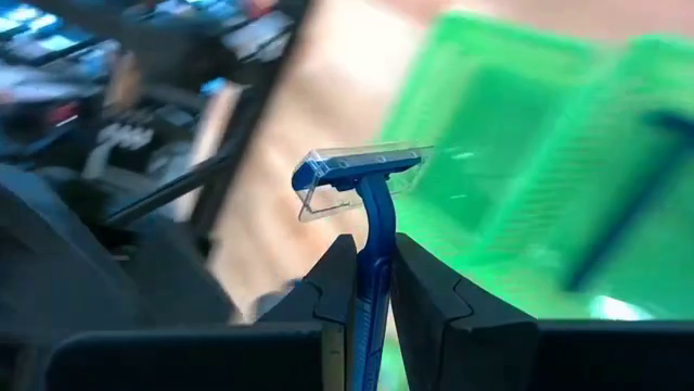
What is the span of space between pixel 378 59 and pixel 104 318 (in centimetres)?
33.0

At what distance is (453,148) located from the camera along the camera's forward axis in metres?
0.289

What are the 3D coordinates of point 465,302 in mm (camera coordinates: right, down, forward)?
(22, 20, 65)

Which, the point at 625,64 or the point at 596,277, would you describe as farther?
the point at 596,277

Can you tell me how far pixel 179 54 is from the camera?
44.6cm

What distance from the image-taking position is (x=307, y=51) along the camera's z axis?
0.447 metres

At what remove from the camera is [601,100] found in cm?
18.6

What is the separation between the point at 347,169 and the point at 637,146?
20.0cm

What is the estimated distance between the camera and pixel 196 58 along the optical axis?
1.504ft

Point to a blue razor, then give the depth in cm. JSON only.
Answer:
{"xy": [381, 214], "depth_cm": 9.7}

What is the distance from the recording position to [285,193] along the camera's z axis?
1.490ft

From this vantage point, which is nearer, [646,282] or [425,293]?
[425,293]

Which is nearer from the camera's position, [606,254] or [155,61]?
[606,254]

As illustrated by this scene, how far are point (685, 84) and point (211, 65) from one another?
0.471 meters

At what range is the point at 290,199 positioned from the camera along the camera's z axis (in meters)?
0.446

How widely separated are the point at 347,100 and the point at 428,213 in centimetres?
16.4

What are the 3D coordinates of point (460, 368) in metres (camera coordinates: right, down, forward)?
(0.019, 0.028, 0.057)

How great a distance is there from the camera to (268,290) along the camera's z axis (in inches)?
18.25
